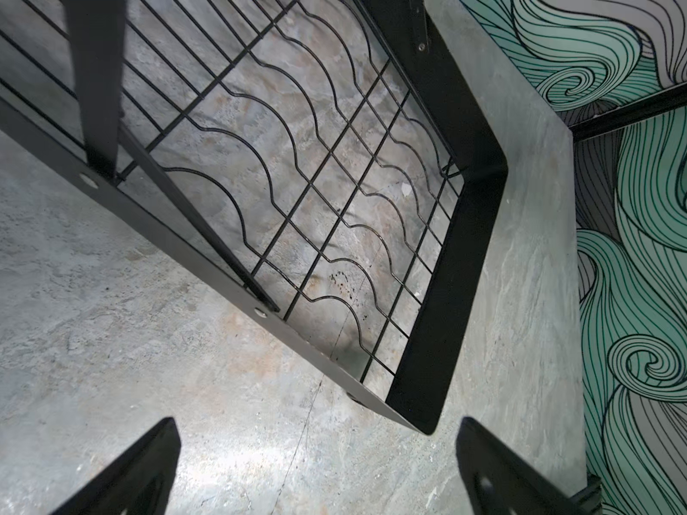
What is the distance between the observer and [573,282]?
2.115 ft

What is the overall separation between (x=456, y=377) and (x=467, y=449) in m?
0.301

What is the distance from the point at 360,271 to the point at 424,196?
5.17 inches

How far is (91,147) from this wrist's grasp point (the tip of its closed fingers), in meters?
0.124

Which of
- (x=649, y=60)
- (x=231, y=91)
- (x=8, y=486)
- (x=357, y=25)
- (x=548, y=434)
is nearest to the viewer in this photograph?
(x=8, y=486)

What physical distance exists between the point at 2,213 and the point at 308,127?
0.653 feet

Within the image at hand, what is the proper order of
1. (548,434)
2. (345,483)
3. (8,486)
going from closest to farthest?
(8,486) < (345,483) < (548,434)

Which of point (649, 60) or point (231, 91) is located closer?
point (231, 91)

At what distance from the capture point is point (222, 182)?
19.9 cm

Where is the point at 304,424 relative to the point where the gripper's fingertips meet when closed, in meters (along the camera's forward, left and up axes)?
(0.137, 0.023, -0.073)

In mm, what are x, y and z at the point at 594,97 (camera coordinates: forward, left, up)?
(686, -537, 323)

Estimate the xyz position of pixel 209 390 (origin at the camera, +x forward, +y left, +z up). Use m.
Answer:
(0.187, 0.092, -0.085)

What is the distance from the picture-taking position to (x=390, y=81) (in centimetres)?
31.7

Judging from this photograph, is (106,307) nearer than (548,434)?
Yes

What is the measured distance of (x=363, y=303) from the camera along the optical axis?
27.3 cm

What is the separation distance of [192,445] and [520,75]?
0.711 metres

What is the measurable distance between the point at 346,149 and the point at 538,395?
1.617 feet

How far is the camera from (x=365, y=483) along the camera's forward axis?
0.262 m

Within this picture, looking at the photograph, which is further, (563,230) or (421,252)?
(563,230)

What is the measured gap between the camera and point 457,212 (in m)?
0.339

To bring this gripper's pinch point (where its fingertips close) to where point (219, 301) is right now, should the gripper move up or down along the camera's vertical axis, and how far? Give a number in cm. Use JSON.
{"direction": "up", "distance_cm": 2.4}

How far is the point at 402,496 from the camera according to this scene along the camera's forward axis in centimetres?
29.1

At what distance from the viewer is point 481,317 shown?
41.2 cm

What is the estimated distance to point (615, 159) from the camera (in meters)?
0.716

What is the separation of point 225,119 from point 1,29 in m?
0.115

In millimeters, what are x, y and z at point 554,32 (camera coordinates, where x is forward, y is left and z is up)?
(553, -367, 368)

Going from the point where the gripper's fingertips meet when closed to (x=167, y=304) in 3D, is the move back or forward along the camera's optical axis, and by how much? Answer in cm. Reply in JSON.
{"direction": "forward", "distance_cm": 8.3}
